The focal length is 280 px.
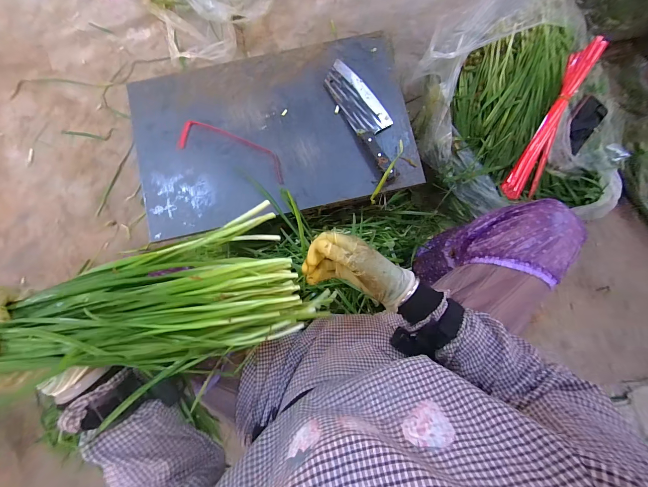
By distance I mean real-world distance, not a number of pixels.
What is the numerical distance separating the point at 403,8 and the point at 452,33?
14.88 inches

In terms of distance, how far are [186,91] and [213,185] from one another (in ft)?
0.706

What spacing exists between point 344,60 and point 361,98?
10.0 cm

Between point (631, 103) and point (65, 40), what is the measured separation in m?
2.007

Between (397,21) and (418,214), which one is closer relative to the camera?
(418,214)

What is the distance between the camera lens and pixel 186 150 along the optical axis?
602mm

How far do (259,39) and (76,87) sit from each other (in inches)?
25.37

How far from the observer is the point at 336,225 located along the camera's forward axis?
27.57 inches

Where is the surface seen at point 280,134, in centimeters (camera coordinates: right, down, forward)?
(-9.5, -23.9, 61.4)

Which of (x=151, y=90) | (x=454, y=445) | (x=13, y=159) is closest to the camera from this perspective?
(x=454, y=445)

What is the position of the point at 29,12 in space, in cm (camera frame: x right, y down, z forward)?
(-101.3, -79.5, 96.3)

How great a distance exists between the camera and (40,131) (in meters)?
0.921

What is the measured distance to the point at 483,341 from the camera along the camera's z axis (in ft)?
1.188

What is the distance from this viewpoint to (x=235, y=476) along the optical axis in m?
0.270

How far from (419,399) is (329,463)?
0.110 meters

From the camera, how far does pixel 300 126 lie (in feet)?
2.012

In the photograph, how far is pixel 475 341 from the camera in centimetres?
36.3

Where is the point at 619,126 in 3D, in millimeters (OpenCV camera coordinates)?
(727, -288, 689)

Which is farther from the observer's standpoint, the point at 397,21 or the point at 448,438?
the point at 397,21

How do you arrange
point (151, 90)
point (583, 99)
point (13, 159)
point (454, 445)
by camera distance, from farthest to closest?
point (13, 159) → point (583, 99) → point (151, 90) → point (454, 445)

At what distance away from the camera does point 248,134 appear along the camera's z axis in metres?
0.613

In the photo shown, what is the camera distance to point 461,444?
0.752 ft

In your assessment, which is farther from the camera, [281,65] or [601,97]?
[601,97]
